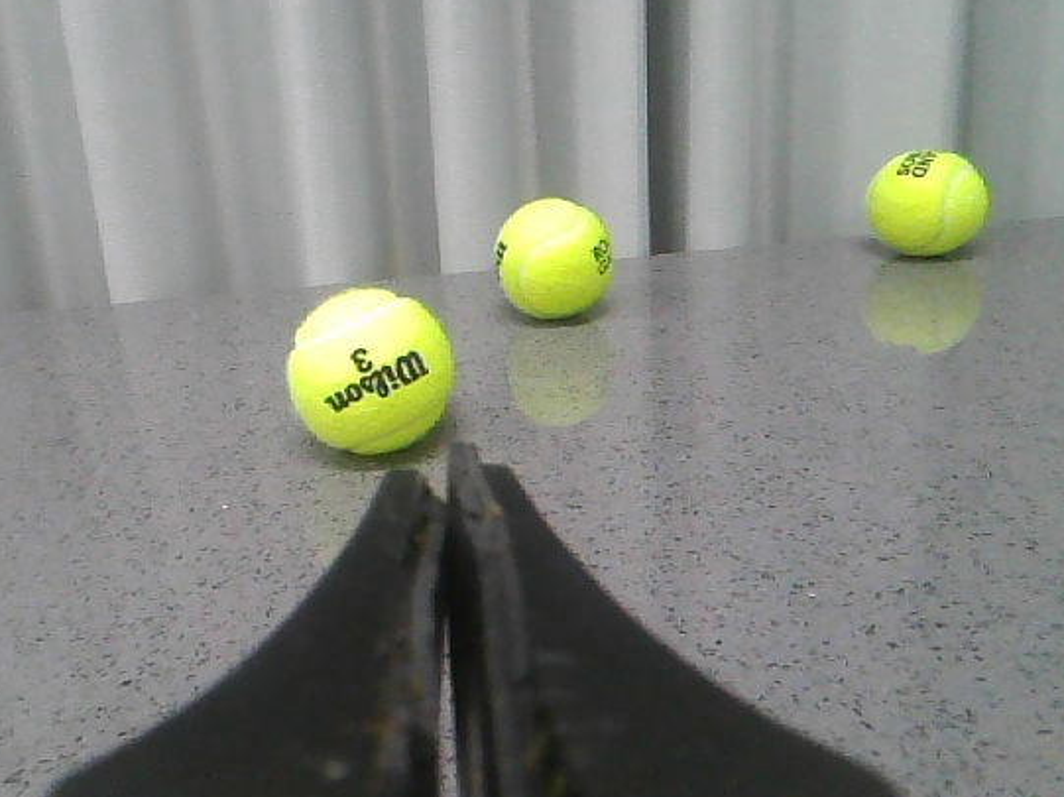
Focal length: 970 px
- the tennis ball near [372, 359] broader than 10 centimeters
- Nope.
